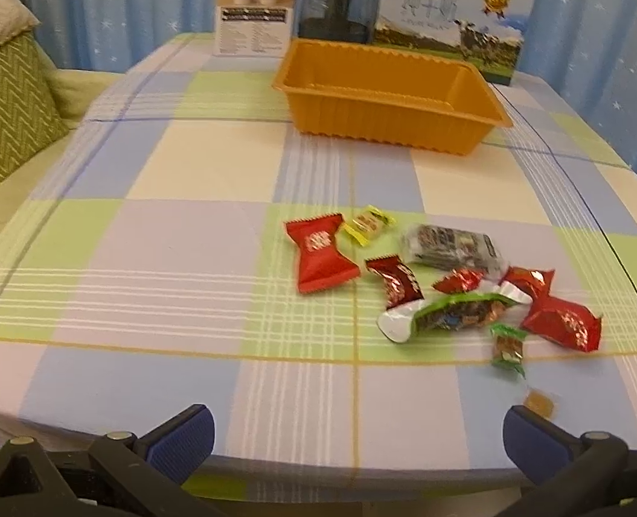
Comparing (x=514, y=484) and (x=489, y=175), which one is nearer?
(x=514, y=484)

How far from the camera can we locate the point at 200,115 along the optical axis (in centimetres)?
55.3

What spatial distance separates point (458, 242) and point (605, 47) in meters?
0.83

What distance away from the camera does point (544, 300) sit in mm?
328

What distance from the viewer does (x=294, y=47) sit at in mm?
573

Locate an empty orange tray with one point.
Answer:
(389, 96)

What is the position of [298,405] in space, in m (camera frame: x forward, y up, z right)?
(0.273, -0.092, -0.014)

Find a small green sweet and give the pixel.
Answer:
(507, 350)

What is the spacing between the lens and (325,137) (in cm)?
53.2

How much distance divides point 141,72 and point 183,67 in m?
0.07

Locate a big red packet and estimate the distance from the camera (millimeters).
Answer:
(318,253), 344 millimeters

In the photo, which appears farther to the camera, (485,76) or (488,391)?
(485,76)

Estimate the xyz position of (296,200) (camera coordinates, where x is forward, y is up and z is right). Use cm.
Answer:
(43.3, 5.6, -2.1)

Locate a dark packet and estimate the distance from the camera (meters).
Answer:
[453, 247], 0.365 meters

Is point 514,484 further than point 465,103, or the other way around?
point 465,103

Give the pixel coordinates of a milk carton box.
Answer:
(453, 18)

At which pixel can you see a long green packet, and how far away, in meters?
[453, 314], 0.307 meters

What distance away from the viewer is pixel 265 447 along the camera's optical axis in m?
0.25

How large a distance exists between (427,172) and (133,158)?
332 millimetres

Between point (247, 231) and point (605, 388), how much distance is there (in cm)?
32.9

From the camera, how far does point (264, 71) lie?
68.1cm

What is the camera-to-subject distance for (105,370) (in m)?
0.28

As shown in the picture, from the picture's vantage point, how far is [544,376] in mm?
298
